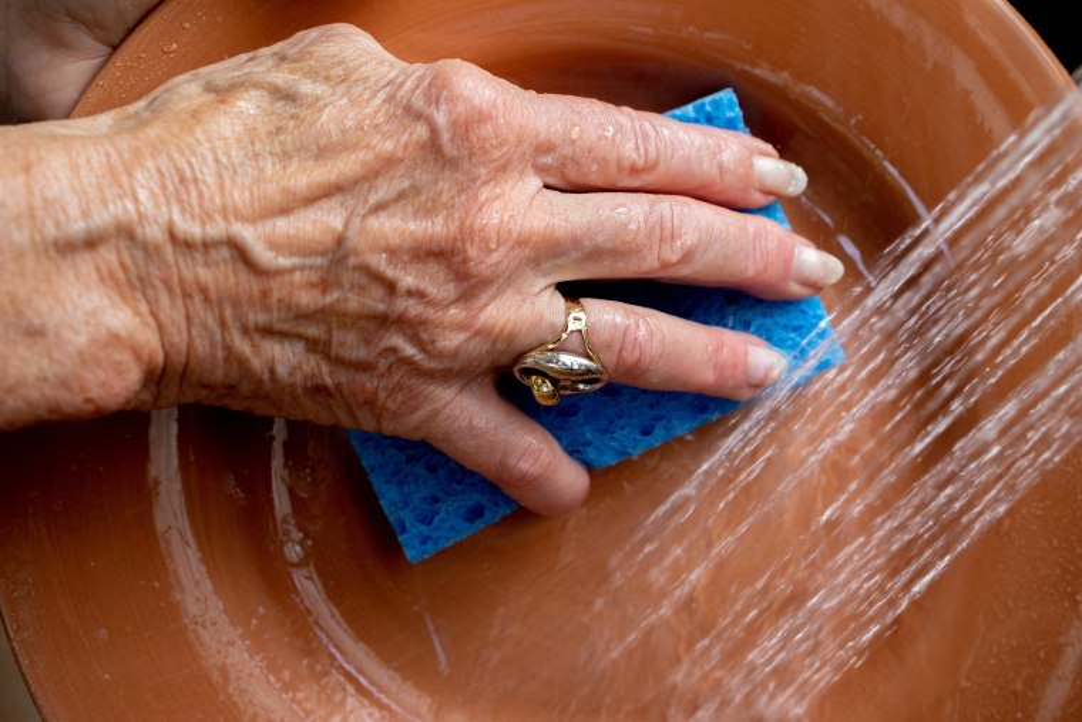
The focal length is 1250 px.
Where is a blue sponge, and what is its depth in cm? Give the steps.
Position in the image: (598, 415)
Edge pixels: (397, 530), (786, 222)
Size in the image = √((786 - 397)² + (530 - 222)²) = 496 px
True size ≈ 13.0 cm
Distance = focal length × true size / size in the image = 1250 × 13.0 / 496 = 32.8 cm
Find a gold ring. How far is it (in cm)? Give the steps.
Position in the image: (563, 363)
Edge pixels: (536, 400), (585, 309)
Size in the image = √((585 - 536)² + (400 - 309)²) = 103 px
True size ≈ 2.5 cm
Distance = focal length × true size / size in the image = 1250 × 2.5 / 103 = 30.3 cm
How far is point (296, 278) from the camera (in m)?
0.29
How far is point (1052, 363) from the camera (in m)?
0.31
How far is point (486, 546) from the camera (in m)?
0.34
